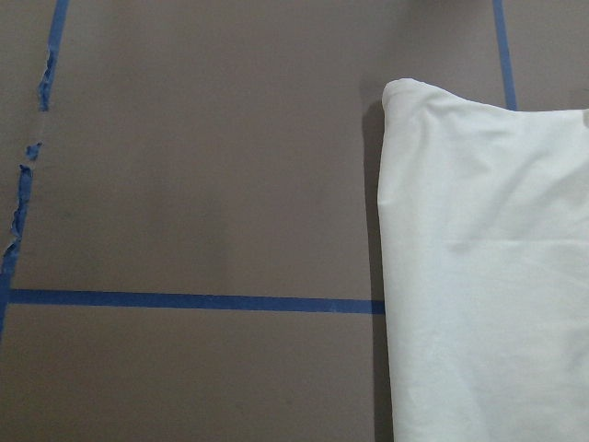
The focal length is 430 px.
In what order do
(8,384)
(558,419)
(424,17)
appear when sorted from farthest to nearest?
(424,17), (558,419), (8,384)

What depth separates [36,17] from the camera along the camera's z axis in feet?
1.162

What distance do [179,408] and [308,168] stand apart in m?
0.199

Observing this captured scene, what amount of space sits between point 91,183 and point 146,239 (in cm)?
6.1

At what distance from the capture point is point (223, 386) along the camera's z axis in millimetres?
294

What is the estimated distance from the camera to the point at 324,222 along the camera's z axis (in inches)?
13.14

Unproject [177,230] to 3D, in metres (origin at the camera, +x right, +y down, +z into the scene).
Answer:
(-0.088, 0.005, 0.319)

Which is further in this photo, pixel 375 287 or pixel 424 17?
pixel 424 17

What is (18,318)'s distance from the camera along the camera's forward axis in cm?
29.1

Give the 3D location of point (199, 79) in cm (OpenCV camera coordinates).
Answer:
(-7.9, -11.9, 35.5)

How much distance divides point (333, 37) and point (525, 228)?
232 millimetres

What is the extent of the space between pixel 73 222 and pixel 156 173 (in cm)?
6.9

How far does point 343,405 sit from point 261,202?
0.159 meters

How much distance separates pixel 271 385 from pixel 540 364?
0.658ft

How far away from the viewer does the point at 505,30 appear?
1.334 feet

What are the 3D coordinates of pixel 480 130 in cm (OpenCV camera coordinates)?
(16.1, -8.1, 37.1)

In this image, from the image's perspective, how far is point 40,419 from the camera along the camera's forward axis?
0.908 feet

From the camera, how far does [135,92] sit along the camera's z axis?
1.134ft

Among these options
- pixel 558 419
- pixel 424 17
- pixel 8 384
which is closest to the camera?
pixel 8 384

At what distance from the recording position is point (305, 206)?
33.5 cm

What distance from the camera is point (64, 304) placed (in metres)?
0.297

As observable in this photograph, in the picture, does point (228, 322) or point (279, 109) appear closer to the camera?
point (228, 322)

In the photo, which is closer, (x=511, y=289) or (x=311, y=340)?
(x=311, y=340)
